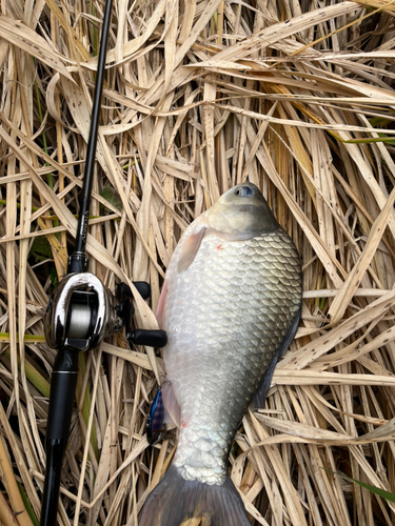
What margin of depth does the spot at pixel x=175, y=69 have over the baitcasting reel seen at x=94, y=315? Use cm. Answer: 10.2
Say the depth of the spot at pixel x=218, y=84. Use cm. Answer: 62.1
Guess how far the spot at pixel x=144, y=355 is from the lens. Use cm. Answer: 58.8
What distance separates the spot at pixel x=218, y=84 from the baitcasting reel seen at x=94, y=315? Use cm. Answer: 29.0
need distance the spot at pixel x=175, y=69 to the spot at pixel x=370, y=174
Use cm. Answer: 23.6
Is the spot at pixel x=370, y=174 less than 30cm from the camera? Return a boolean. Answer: false
